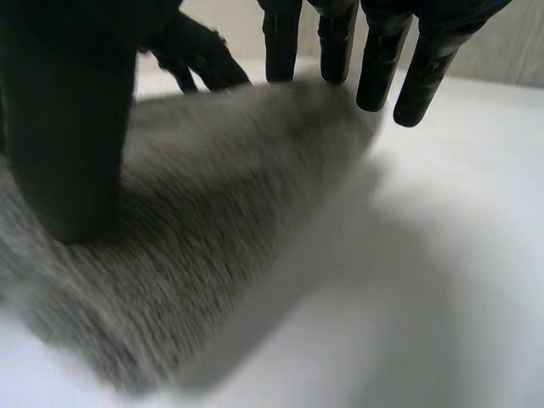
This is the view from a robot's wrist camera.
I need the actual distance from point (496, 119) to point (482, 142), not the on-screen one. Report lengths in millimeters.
Straight line: 93 millimeters.
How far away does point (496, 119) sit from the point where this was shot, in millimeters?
It's about 379 millimeters away.
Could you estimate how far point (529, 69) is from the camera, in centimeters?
Approximately 53.5 centimeters.
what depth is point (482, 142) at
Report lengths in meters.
Its depth is about 0.316 meters.
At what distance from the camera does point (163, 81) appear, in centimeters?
It's roughly 57.9 centimeters from the lens.
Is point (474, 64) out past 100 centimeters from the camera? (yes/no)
No.
